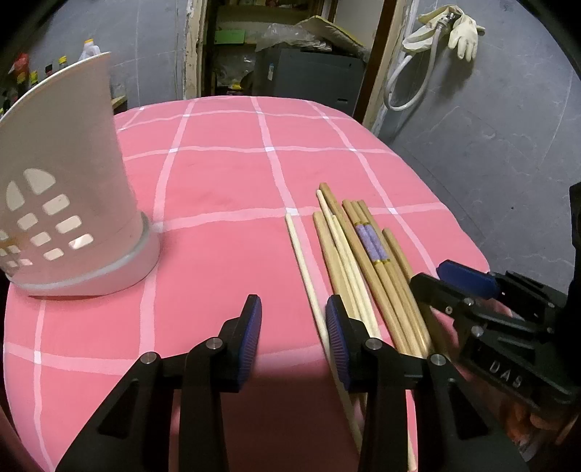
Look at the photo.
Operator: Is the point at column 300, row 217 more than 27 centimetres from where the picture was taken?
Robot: Nope.
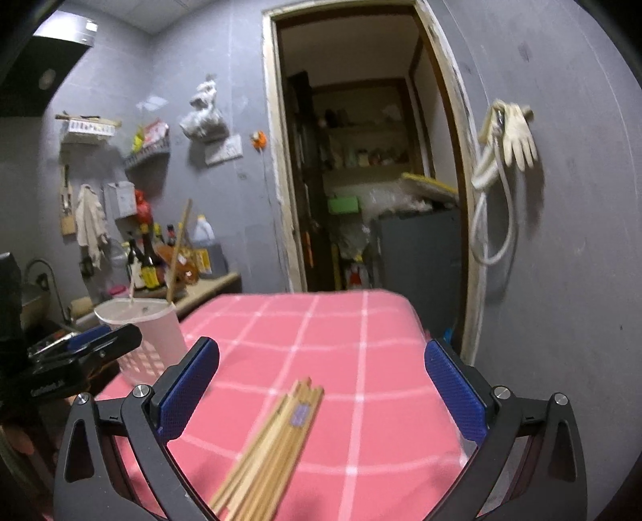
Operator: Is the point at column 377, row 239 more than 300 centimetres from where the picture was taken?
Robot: Nope.
